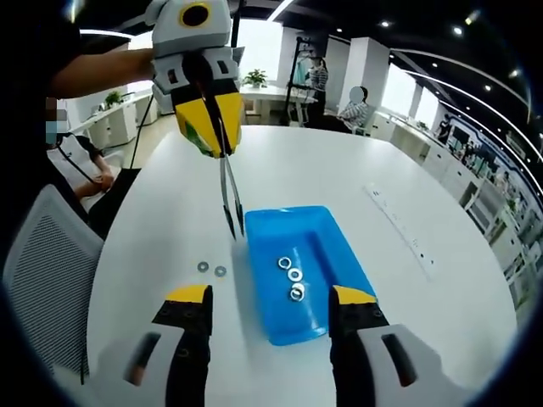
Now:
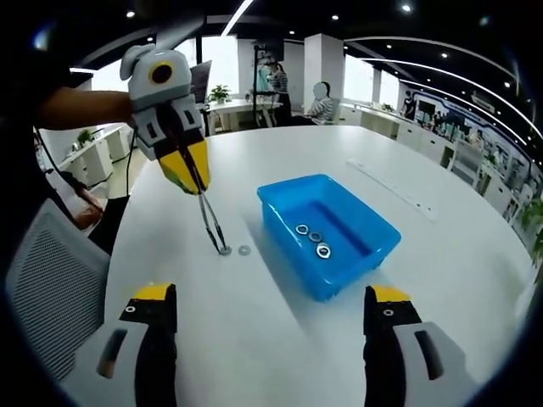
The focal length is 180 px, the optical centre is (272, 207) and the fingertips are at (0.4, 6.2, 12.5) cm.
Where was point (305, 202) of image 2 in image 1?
[297, 232]
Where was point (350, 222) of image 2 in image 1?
[335, 267]
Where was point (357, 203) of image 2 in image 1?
[347, 249]
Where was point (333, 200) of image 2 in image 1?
[327, 237]
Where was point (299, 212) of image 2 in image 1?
[287, 243]
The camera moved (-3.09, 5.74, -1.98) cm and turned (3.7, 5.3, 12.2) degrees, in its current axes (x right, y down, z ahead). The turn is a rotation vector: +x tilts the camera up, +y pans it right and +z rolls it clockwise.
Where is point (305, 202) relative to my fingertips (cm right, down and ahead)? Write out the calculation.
Match in image 1: (297, 232)
Lens distortion: small
Without the rotation = (297, 232) rotated by (-3.7, -5.3, -12.2) degrees = (286, 239)
Disparity in y = 239 − 202 = 37 px
Pixels from centre = 239 − 207 = 32 px
Depth = (focal length × move down − pixels from centre × move ahead) / disparity = (180 × 5.74 − 32 × (-1.98)) / 37 = (1033.2 − (-63.36)) / 37 = 1096.56 / 37 = 29.6 cm
Right of the camera = (x − centre x) × depth / focal length = (305 − 272) × 29.6 / 180 = 5.4 cm
Down from the camera = (y − centre y) × depth / focal length = (202 − 207) × 29.6 / 180 = -0.8 cm
Offset = (right, down, depth) − fingertips = (5.4, -0.8, 29.6) − (0.4, 6.2, 12.5) = (5.0, -7.0, 17.1) cm
Between the fingers? no
